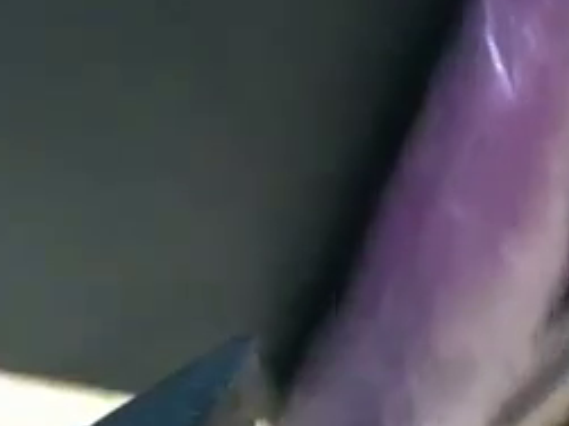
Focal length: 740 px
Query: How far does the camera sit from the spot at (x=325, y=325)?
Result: approx. 20.1cm
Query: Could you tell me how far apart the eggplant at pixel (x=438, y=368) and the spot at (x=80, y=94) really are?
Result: approx. 9.1cm
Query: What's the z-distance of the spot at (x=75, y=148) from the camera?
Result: approx. 15.8cm
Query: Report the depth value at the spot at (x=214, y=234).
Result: approx. 17.8cm
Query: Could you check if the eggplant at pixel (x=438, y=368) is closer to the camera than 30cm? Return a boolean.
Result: true
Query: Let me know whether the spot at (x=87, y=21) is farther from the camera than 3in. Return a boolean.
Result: true
